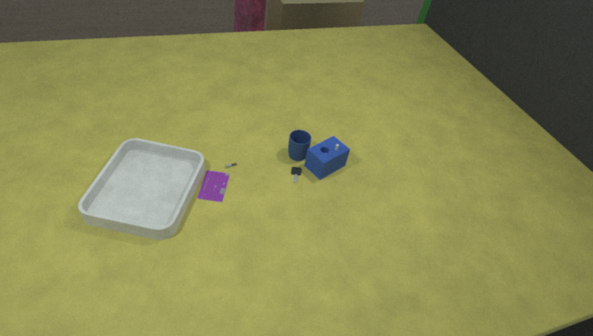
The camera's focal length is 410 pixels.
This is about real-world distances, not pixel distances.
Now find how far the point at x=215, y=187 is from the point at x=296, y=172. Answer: 19cm
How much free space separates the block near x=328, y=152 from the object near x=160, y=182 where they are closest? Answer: 23cm
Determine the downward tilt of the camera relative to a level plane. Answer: 45°
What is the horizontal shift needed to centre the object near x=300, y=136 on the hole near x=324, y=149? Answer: 7cm
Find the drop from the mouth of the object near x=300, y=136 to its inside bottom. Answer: 5cm
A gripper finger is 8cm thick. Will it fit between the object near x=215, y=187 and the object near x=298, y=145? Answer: yep
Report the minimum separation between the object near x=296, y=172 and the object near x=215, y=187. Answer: 14cm
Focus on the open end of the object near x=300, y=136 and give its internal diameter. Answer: 5cm
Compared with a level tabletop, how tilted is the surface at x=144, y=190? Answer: 0°
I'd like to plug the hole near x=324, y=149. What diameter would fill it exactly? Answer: 2cm
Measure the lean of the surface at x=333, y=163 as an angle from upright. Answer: 0°
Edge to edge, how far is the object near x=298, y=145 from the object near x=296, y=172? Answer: 2cm
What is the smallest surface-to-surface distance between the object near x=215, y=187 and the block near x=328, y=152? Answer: 18cm
